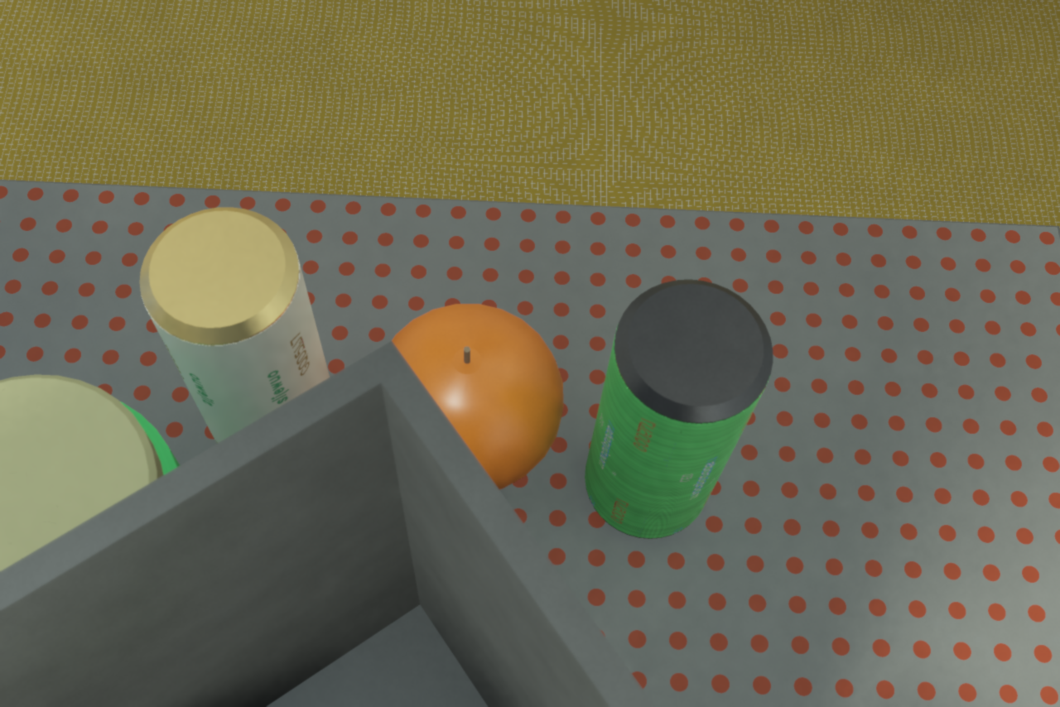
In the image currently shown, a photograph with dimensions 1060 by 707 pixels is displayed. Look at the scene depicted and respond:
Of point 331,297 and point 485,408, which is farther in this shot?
point 331,297

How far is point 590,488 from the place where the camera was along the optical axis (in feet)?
1.654

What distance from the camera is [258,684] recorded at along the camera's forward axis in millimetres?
443

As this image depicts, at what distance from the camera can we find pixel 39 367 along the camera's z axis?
53.6 cm

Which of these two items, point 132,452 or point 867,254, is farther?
point 867,254

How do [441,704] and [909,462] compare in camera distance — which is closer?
[441,704]

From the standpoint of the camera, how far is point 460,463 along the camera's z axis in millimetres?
290

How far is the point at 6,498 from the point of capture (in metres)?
0.361

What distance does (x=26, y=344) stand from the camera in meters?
0.540

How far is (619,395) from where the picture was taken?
41.2cm

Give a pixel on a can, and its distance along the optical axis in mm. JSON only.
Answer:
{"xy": [674, 404], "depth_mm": 393}

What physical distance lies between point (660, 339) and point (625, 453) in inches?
2.18

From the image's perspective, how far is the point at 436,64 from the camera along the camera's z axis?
1753 millimetres

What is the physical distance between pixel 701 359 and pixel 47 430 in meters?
0.206

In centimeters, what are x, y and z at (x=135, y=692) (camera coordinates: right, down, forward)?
(-11.9, 10.2, 36.8)

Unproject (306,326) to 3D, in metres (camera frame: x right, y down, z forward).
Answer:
(-0.080, -0.010, 0.435)

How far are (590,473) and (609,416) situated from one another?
6.9 centimetres

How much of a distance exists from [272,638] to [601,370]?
0.200 meters
